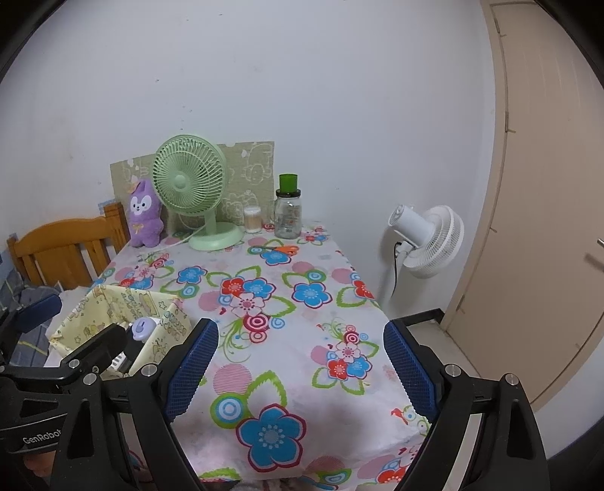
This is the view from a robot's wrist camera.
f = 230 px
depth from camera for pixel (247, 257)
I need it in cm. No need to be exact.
60 cm.
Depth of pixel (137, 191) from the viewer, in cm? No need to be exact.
61 cm.
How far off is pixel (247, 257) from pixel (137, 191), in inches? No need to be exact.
18 in.
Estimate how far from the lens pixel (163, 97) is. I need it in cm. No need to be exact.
52 cm.
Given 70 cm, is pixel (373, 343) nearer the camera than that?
Yes.
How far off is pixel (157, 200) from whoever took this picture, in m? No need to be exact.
0.62 m.
